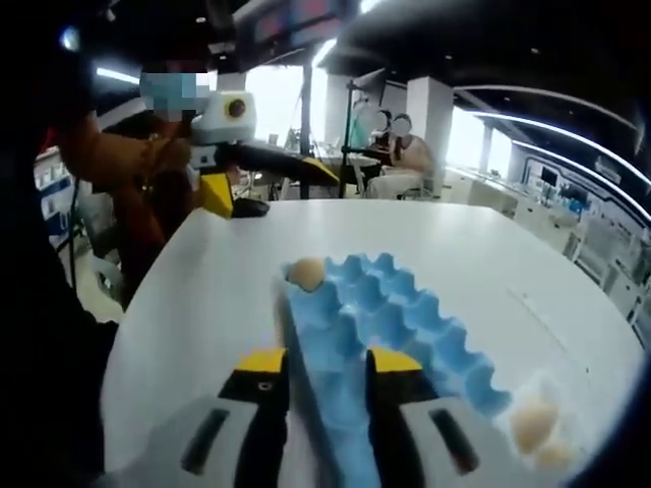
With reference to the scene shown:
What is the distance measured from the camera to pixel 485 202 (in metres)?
2.50

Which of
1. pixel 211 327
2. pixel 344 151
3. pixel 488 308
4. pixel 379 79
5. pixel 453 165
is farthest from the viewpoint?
pixel 453 165

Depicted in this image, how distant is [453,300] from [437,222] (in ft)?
1.07

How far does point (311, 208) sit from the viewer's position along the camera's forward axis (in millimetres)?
514

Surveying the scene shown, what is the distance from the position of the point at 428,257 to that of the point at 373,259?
105mm

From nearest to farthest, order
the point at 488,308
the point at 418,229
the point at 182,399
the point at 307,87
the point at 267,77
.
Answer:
the point at 182,399 < the point at 488,308 < the point at 418,229 < the point at 307,87 < the point at 267,77

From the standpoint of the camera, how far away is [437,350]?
15.1 cm

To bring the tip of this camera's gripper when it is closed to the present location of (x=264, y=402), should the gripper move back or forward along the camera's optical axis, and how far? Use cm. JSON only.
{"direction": "back", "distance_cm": 6.6}

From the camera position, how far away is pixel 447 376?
0.12 metres

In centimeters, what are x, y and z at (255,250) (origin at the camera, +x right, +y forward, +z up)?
(-11.6, 32.7, 0.0)

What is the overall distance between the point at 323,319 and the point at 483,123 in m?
6.10

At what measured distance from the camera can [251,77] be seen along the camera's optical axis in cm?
289.9

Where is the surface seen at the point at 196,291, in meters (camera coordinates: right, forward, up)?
(-0.166, 0.230, -0.051)

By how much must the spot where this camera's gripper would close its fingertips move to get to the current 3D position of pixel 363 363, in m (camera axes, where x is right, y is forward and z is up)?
(0.013, 0.004, -0.023)

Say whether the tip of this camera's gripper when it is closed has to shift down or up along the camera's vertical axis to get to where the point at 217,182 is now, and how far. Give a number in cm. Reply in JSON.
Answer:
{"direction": "up", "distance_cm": 11.5}

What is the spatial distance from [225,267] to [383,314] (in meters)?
0.22

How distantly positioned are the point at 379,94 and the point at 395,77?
11.338 ft

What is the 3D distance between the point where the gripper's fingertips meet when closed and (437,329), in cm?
10.5

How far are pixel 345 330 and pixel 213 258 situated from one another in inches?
9.40

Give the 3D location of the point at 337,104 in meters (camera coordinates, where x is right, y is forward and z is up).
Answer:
(0.174, 3.580, 2.971)

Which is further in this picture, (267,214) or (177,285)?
(267,214)

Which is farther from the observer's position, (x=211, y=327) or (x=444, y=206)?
(x=444, y=206)

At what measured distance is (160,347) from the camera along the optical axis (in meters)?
0.15

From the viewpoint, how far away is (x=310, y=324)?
0.560ft

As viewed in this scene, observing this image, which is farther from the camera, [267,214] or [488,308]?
[267,214]

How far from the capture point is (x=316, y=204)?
1.793ft

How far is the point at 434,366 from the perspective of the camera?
0.437 ft
